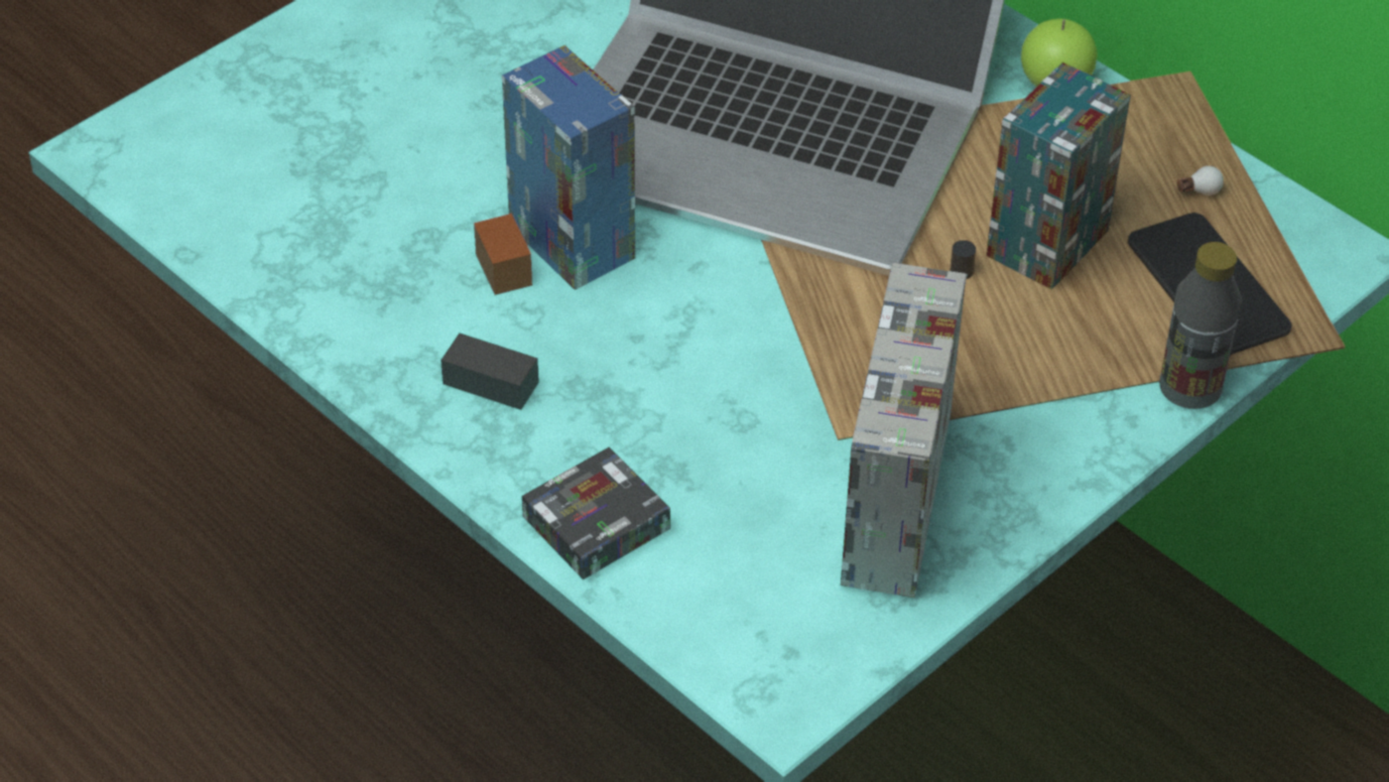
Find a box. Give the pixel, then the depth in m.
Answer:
(1057, 175), 2.275 m

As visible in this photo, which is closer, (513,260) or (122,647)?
(513,260)

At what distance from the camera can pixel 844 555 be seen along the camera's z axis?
2118 millimetres

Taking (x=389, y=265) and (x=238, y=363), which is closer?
(x=389, y=265)

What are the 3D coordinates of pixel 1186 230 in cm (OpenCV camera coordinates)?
(41.4, -13.5, 240.1)

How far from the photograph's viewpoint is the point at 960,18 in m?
2.481

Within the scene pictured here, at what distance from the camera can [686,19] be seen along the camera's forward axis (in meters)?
2.565

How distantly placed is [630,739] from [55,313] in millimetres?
971

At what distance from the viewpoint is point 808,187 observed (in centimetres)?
242.6

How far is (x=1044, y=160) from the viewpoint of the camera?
227.4cm

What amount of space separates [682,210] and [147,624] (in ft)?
3.583

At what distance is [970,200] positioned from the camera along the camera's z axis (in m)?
2.434

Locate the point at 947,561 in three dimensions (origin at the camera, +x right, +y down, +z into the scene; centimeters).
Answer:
(19.3, 12.9, 216.7)

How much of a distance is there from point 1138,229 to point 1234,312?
0.709ft

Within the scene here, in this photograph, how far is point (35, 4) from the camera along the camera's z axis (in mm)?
3952

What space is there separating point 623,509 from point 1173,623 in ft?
4.062

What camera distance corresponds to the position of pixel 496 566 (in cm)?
327.9

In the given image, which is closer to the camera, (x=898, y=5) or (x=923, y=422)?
(x=923, y=422)
